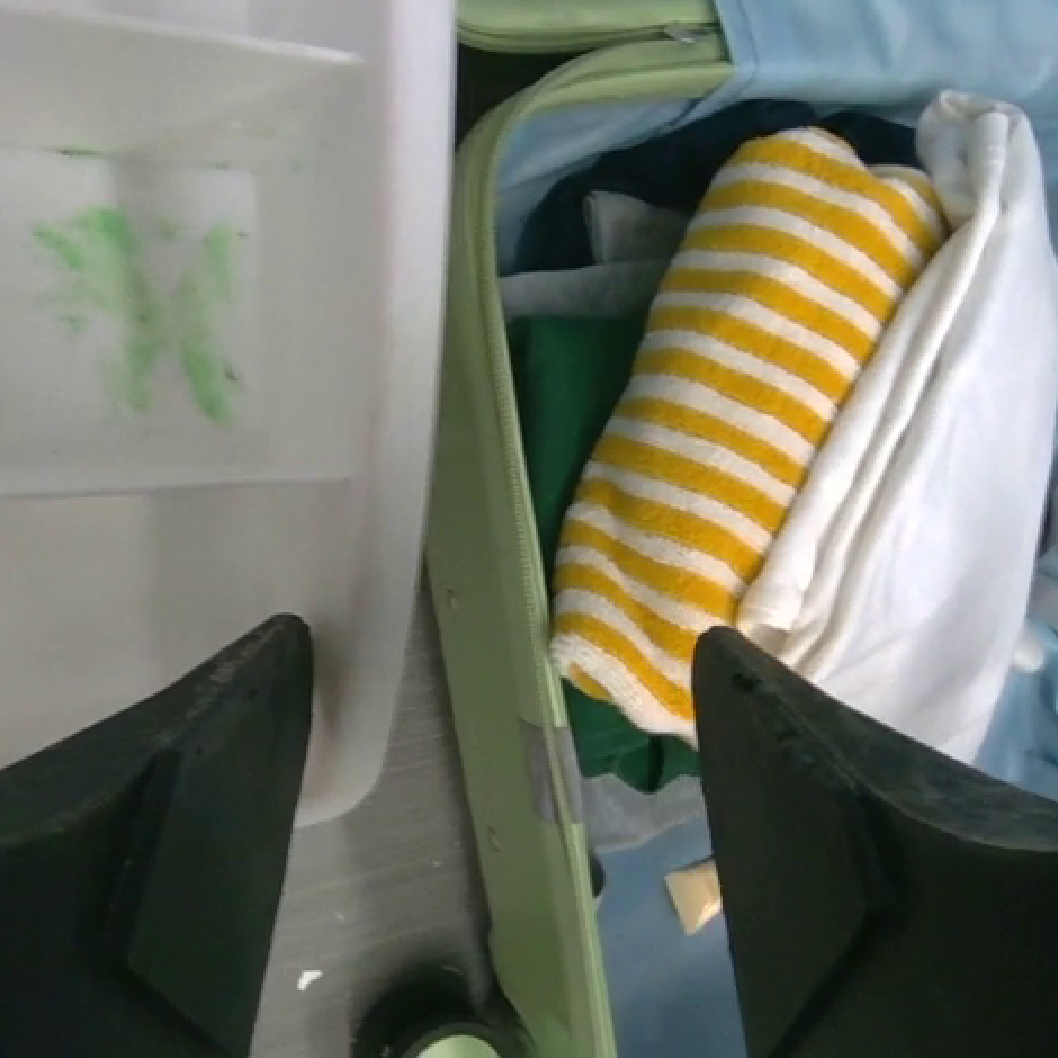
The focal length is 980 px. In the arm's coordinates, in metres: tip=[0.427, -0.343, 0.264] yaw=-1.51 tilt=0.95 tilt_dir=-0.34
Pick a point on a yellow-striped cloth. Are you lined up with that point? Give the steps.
Yellow-striped cloth: pixel (816, 230)
Where the gripper would land if lowered straight down: (340, 595)
Offset right in the image ≈ 0.160 m
Offset up in the image ≈ 0.105 m
Image right, in the arm's axes = (cos(yaw), sin(yaw)) = (cos(-1.51), sin(-1.51)) = (0.061, -0.998)
Image up, in the arm's axes = (-sin(yaw), cos(yaw)) = (0.998, 0.061)
Move = offset right × image right + offset up × image up = 0.160 × (0.061, -0.998) + 0.105 × (0.998, 0.061) = (0.115, -0.153) m
Goal = tip + move = (0.427, -0.343) + (0.115, -0.153) = (0.542, -0.496) m
Length of the move = √(0.115² + (-0.153)²) = 0.191 m
Lined up (within 0.02 m)? 0.191 ≥ 0.02, so no
